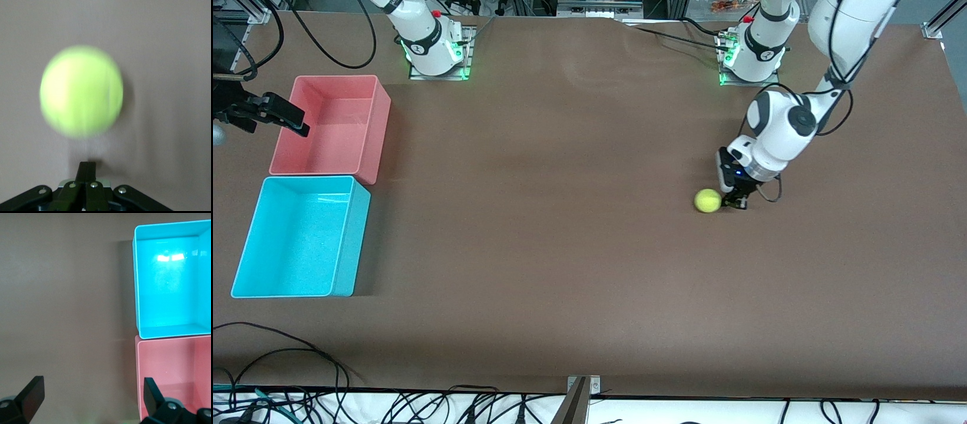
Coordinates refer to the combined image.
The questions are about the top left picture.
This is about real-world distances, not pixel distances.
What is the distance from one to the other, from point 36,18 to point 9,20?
3.3 centimetres

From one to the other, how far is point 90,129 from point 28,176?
8.5cm

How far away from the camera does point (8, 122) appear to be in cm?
17.2

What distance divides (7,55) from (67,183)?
0.15 metres

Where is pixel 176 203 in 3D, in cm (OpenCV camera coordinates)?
(5.8, 8.1, 14.1)

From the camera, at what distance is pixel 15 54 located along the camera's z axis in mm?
178

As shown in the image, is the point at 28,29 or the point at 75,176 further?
the point at 28,29

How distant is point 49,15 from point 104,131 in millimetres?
133

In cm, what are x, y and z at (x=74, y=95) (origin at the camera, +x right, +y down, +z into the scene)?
(-2.4, -0.8, 13.3)

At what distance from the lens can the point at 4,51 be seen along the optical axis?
0.591 ft

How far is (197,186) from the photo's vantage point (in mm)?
140

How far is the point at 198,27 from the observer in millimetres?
151

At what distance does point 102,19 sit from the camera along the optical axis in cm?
16.5

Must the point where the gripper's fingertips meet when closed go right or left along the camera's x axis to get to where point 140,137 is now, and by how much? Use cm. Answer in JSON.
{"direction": "right", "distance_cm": 4.8}

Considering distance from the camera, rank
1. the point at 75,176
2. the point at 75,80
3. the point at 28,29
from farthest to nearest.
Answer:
1. the point at 28,29
2. the point at 75,176
3. the point at 75,80

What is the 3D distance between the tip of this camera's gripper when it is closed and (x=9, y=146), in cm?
8.5

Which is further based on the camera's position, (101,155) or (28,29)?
(28,29)

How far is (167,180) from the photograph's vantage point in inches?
5.67

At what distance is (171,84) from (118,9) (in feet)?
0.29

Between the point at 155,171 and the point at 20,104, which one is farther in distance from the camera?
the point at 20,104

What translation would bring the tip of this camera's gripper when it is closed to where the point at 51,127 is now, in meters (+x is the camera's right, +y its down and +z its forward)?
(-0.035, -0.043, 0.001)

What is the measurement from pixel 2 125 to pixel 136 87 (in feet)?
0.47

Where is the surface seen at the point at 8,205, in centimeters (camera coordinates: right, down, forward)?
(-5.5, 5.7, 9.4)

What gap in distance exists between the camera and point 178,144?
0.14 meters

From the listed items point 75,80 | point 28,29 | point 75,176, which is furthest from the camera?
point 28,29

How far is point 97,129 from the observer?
0.14 meters
